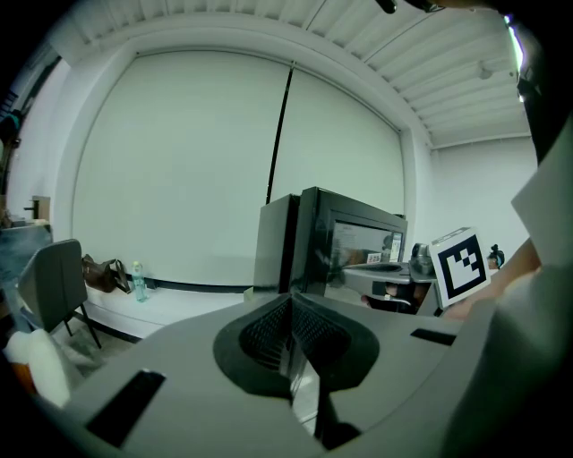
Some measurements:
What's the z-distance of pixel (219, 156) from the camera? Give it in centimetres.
75.9 centimetres.
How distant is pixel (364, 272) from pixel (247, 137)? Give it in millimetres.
1012 millimetres.
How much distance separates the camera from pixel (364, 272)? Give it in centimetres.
17.3 centimetres.
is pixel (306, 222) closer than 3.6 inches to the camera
No.
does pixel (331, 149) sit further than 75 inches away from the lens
No.
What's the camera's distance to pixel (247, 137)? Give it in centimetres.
80.4 centimetres.
